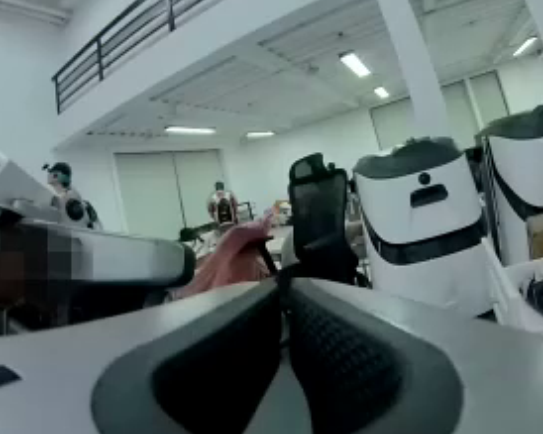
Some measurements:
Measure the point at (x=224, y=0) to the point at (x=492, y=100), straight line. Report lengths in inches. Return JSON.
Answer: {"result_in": 214}
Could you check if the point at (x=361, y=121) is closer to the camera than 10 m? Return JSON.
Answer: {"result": true}
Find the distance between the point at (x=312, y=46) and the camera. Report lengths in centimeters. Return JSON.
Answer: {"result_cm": 309}
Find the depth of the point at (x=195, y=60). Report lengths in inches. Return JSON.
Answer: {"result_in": 98}
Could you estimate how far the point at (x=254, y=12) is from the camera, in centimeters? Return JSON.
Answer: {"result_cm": 211}
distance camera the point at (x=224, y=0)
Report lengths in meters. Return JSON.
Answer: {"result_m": 2.20}
